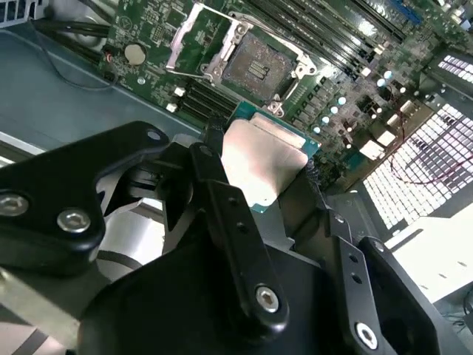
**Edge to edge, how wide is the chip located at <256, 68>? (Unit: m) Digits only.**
0.057

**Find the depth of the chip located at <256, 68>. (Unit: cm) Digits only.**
29.8

